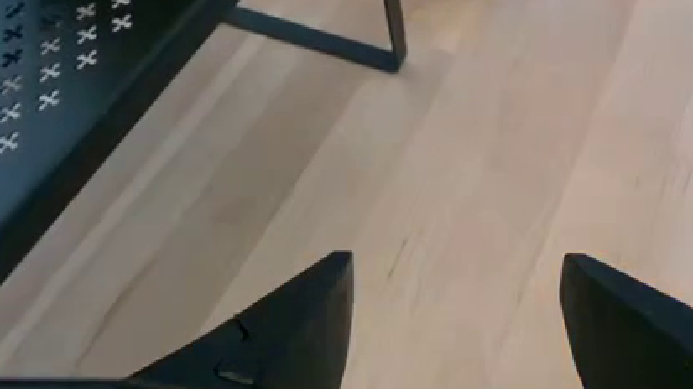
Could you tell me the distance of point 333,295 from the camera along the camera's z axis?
3.40 inches

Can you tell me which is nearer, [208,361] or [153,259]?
[208,361]

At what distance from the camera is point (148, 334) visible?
0.949 feet

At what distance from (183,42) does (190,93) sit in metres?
0.202

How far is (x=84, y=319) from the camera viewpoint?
0.300 m

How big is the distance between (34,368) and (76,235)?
2.88 inches

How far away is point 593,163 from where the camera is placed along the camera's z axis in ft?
0.947

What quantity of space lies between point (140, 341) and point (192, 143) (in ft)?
0.395

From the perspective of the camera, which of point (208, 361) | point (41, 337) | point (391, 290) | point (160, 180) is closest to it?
point (208, 361)

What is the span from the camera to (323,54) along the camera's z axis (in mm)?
363

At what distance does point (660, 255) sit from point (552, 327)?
68mm

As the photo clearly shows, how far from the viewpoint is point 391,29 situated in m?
0.311

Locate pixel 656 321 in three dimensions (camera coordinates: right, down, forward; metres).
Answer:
(0.043, 0.018, 0.071)

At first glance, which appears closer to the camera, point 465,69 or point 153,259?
point 153,259

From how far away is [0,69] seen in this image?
173mm

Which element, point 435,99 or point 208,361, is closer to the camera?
point 208,361

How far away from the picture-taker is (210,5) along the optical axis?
0.578 ft

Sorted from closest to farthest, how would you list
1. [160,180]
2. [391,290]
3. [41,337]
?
1. [391,290]
2. [41,337]
3. [160,180]

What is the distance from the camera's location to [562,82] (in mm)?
318

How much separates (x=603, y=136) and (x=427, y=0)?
15.6cm

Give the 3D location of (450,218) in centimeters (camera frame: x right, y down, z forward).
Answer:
(5.7, 1.3, 28.9)

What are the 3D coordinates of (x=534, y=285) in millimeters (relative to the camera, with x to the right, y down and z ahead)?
(94, 45, 263)
